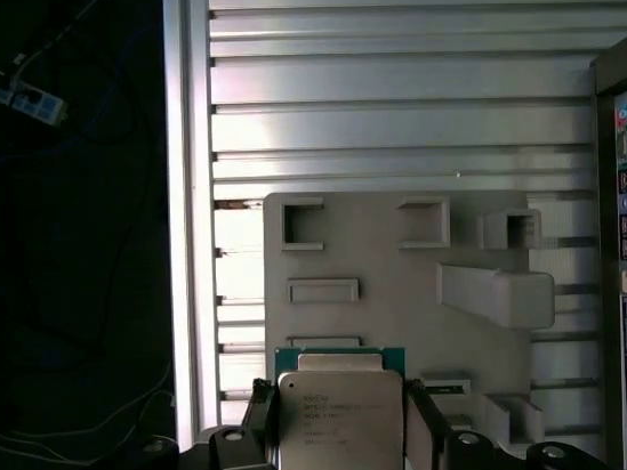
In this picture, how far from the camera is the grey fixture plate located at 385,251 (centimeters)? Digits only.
36.8
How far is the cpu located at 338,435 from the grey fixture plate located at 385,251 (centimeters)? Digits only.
23.2
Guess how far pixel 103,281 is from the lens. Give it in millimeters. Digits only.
1202
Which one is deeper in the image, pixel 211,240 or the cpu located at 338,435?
pixel 211,240
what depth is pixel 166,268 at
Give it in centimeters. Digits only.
120.7
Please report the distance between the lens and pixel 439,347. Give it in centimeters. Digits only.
36.7
